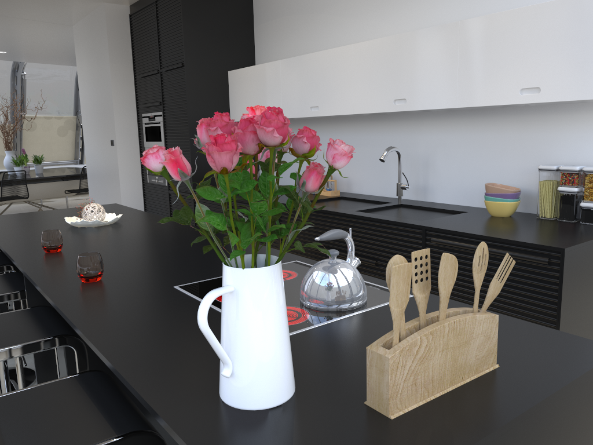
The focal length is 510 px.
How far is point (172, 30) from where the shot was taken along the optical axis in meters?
5.16

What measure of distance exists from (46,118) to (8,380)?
36.4ft

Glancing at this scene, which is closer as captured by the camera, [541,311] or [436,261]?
[541,311]

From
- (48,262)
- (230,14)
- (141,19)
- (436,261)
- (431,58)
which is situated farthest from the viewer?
(141,19)

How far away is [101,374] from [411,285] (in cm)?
201

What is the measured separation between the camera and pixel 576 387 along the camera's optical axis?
3.68ft

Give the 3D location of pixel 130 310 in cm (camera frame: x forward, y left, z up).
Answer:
(163, 53, -28)

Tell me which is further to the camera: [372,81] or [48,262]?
[372,81]

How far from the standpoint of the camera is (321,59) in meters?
4.14

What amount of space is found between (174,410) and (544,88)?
2.57 metres

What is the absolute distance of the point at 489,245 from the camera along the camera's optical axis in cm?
261

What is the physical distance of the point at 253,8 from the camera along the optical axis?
5399mm

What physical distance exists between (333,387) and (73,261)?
1.62m

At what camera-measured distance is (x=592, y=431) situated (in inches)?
47.5

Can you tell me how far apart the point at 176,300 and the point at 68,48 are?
28.1 ft

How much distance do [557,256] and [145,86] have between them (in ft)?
16.2

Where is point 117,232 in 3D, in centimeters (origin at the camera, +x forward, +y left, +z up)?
(297, 104, -6)

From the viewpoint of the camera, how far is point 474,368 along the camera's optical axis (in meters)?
1.13

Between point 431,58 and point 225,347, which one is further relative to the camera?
point 431,58

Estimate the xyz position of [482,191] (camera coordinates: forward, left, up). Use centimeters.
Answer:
(351, -127, 21)

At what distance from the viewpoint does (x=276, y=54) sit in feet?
17.0

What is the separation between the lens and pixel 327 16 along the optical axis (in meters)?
4.51

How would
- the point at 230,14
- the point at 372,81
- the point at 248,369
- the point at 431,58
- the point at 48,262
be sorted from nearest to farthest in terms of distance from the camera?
the point at 248,369, the point at 48,262, the point at 431,58, the point at 372,81, the point at 230,14
